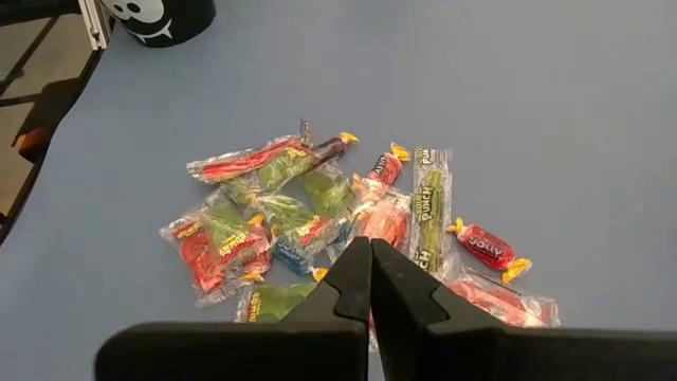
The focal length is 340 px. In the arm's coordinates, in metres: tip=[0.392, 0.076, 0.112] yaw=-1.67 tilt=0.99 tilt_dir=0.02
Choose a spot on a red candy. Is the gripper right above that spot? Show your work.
Red candy: at (490, 249)
Going straight down, the gripper lands at: (395, 335)
Gap right in the image ≈ 0.065 m
Gap up in the image ≈ 0.049 m
Image right, in the arm's axes = (cos(yaw), sin(yaw)) = (cos(-1.67), sin(-1.67)) = (-0.099, -0.995)
Image up, in the arm's axes = (-sin(yaw), cos(yaw)) = (0.995, -0.099)
Move = gap right × image right + gap up × image up = 0.065 × (-0.099, -0.995) + 0.049 × (0.995, -0.099) = (0.042, -0.070) m
Goal = tip + move = (0.392, 0.076) + (0.042, -0.070) = (0.434, 0.006) m
Length of the move = √(0.042² + (-0.070)²) = 0.082 m
Lined up (within 0.02 m)? 0.082 ≥ 0.02, so no
